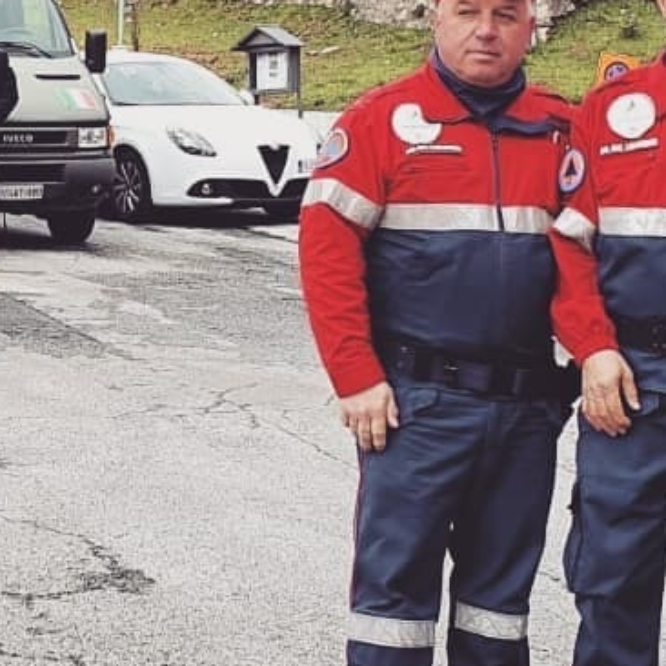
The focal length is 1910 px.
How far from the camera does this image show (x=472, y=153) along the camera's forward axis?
4.04 meters

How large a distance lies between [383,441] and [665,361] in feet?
2.04

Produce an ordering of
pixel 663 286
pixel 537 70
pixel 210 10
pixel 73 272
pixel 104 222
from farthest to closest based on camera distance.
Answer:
pixel 210 10 > pixel 537 70 > pixel 104 222 > pixel 73 272 > pixel 663 286

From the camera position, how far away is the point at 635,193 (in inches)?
153

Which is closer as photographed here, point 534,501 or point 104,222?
point 534,501

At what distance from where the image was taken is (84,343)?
10313mm

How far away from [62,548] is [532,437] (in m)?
2.60

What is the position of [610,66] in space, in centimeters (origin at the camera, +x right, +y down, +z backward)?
(66, -64, -451)

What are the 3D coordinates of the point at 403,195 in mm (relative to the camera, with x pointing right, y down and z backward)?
(148, -292, -4051)

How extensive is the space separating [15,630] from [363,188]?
202cm

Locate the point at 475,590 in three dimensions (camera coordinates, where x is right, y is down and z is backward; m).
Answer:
(0.31, 0.55, -4.15)

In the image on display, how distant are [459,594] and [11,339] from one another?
648cm

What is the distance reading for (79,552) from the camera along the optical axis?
20.5 feet

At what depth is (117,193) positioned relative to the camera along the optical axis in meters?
17.1

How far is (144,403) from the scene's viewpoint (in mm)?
8731

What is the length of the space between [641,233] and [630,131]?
0.22 meters

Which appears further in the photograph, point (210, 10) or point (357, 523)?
point (210, 10)

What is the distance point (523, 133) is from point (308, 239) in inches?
20.2

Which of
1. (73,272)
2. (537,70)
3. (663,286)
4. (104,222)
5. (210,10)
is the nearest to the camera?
(663,286)

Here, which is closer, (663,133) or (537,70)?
(663,133)

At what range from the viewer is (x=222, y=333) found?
10.7m

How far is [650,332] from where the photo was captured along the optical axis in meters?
3.86

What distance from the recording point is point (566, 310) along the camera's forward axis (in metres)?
3.94
